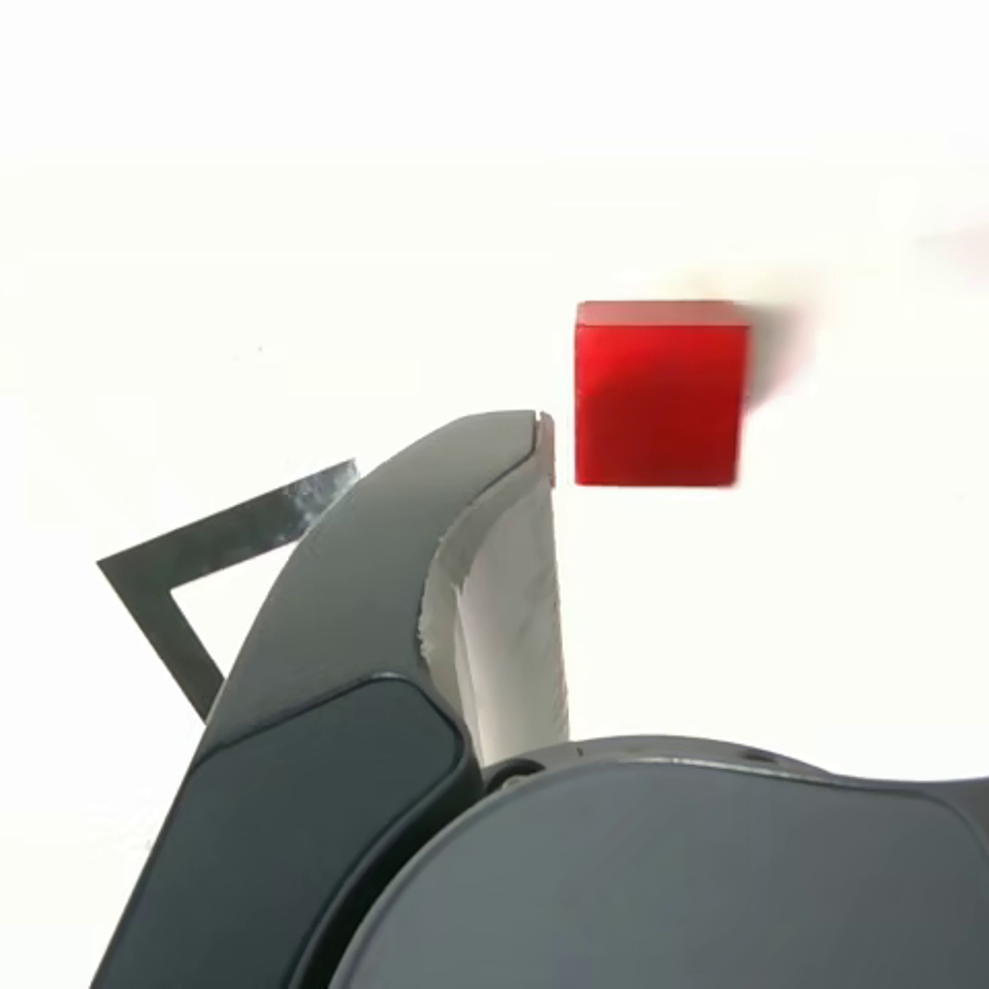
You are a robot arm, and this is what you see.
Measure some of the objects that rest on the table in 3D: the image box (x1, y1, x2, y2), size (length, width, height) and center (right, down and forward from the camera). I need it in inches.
1. red cube: [575, 301, 750, 486], [1.5, 1.5, 1.6], [1.6, -1.2, 8.0] in

